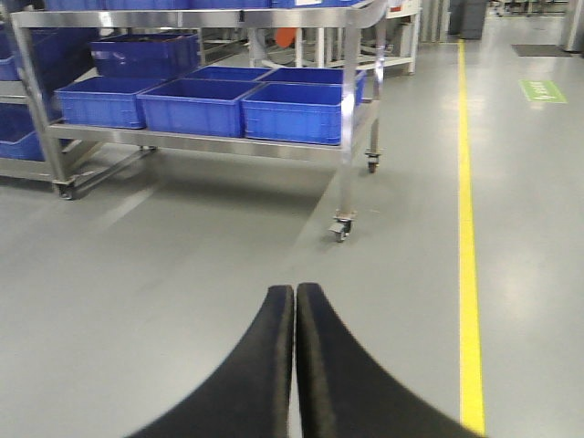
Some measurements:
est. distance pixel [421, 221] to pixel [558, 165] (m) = 0.87
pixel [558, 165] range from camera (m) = 2.28
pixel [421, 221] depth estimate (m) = 1.98
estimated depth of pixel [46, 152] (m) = 2.26
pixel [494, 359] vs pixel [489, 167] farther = pixel [489, 167]
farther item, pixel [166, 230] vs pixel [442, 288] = pixel [166, 230]
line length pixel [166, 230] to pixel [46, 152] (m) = 0.79
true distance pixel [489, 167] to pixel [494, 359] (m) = 1.43
